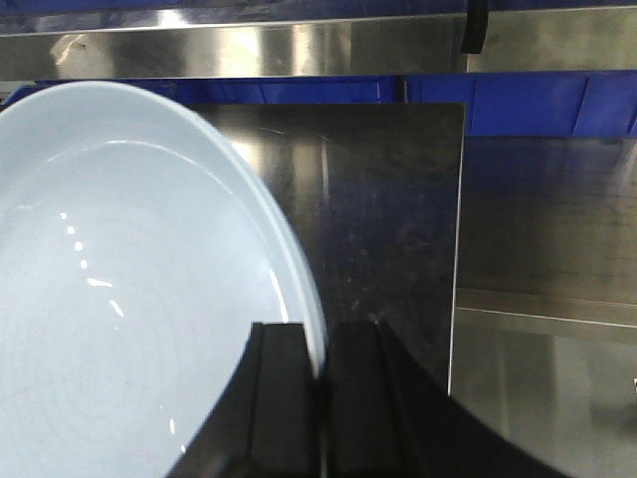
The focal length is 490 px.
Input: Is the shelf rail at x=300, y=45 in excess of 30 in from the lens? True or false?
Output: False.
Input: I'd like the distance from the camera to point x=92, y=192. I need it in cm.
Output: Roughly 17.3 cm.
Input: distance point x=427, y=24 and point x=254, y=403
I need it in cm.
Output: Roughly 42.1 cm.
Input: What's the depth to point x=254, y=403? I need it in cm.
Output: Roughly 8.6 cm.
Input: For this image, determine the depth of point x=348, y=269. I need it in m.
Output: Roughly 0.400 m.
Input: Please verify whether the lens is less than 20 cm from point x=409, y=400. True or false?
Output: True.
